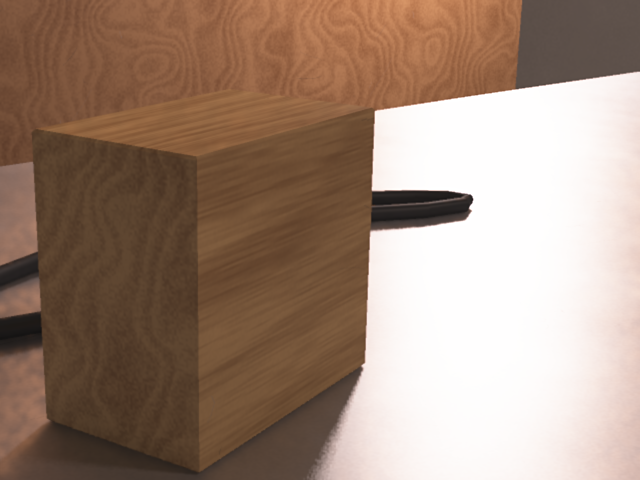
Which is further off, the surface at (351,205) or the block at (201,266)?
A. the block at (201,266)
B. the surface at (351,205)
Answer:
B
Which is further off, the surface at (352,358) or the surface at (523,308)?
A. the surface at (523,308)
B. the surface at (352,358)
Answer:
A
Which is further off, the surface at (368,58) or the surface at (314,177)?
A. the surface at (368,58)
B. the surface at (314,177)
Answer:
A
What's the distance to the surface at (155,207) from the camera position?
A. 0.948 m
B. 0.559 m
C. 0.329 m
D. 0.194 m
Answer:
D
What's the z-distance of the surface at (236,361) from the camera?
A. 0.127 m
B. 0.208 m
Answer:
B
